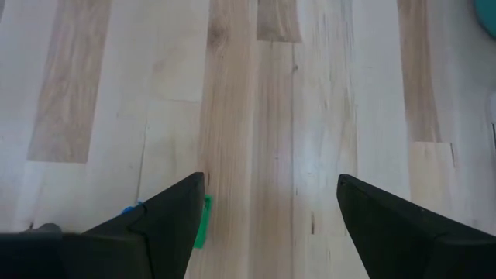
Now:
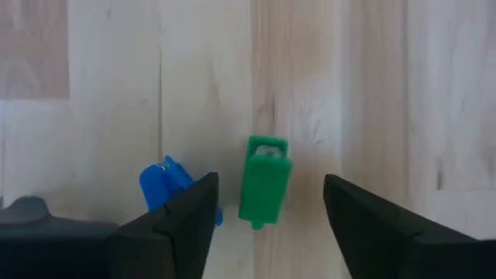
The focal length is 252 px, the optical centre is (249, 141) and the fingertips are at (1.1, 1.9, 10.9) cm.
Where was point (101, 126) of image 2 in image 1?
[103, 181]
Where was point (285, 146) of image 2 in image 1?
[210, 198]
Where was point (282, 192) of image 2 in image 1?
[205, 228]
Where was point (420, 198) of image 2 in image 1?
[301, 238]
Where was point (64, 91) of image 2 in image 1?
[84, 158]
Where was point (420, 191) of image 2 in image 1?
[301, 234]
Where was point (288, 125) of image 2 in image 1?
[217, 186]
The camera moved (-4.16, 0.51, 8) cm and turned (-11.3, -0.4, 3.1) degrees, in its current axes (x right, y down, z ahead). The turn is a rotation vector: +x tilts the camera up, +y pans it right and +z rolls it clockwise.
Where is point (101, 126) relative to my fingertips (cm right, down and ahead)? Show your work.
In image 1: (103, 181)
Lens distortion: small
Without the rotation = (103, 181) rotated by (11.3, 0.4, -3.1) degrees = (108, 139)
Parallax in y = 139 - 126 = 13 px
Pixels from centre = 139 - 141 = -2 px
Depth = (focal length * move down - pixels from centre * move ahead) / parallax = (252 * 0.51 - (-2) * 8) / 13 = (128.52 - (-16)) / 13 = 144.52 / 13 = 11.1 cm
Right of the camera = (x - centre x) * depth / focal length = (101 - 249) * 11.1 / 252 = -6.5 cm
Down from the camera = (y - centre y) * depth / focal length = (126 - 141) * 11.1 / 252 = -0.7 cm
From the fingertips = (right, down, depth) - fingertips = (-6.5, -0.7, 11.1) - (1.1, 1.9, 10.9) = (-7.6, -2.6, 0.2) cm
Would closing now pinch that exact spot? no
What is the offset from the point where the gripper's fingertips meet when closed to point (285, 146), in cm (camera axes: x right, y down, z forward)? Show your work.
In image 1: (210, 198)
Lens distortion: small
Without the rotation = (210, 198) rotated by (11.3, 0.4, -3.1) degrees = (214, 149)
Parallax in x = 214 - 285 = -71 px
Pixels from centre = 214 - 249 = -35 px
Depth = (focal length * move right - pixels from centre * move ahead) / parallax = (252 * (-4.16) - (-35) * 8) / (-71) = (-1048.32 - (-280)) / (-71) = -768.32 / (-71) = 10.8 cm
Right of the camera = (x - centre x) * depth / focal length = (285 - 249) * 10.8 / 252 = 1.5 cm
Down from the camera = (y - centre y) * depth / focal length = (146 - 141) * 10.8 / 252 = 0.2 cm
From the fingertips = (right, down, depth) - fingertips = (1.5, 0.2, 10.8) - (1.1, 1.9, 10.9) = (0.4, -1.7, -0.1) cm
Would closing now pinch that exact spot? maybe
